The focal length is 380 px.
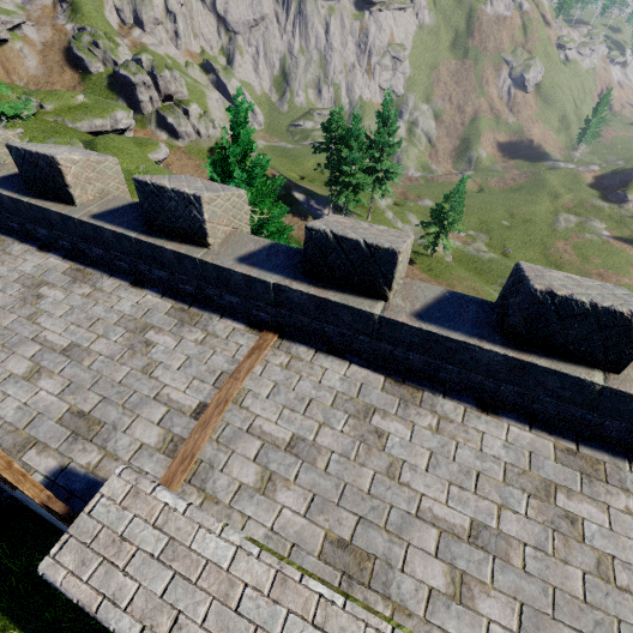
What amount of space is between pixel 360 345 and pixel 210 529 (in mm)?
3265

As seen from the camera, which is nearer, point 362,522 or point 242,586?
point 242,586

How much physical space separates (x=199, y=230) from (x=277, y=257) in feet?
4.31

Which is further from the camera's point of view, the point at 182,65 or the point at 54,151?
the point at 182,65

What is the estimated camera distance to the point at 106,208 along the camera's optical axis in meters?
6.89

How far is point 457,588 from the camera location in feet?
13.8

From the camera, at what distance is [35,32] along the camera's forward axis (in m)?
45.4

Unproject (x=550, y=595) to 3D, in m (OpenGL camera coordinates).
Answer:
(2.35, -2.80, -4.21)

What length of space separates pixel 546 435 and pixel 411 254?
1607 inches

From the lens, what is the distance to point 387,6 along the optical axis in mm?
70938

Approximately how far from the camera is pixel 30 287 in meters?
6.88

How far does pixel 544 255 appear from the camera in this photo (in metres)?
54.5

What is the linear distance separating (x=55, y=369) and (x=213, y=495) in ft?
10.5

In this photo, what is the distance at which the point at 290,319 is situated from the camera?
6.14 meters

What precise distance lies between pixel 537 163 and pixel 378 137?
51789 millimetres

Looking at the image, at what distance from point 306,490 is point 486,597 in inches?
81.1

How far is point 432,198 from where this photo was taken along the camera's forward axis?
6335 cm

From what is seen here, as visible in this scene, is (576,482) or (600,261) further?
(600,261)

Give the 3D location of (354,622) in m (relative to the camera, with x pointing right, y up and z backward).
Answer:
(0.27, -2.33, -3.11)

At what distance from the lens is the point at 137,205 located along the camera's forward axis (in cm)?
699

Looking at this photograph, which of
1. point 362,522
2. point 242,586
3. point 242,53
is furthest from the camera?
point 242,53

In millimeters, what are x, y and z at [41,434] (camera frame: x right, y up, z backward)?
(-3639, -1543, -4980)

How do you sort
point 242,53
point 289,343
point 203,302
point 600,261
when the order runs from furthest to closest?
point 242,53 > point 600,261 > point 203,302 > point 289,343
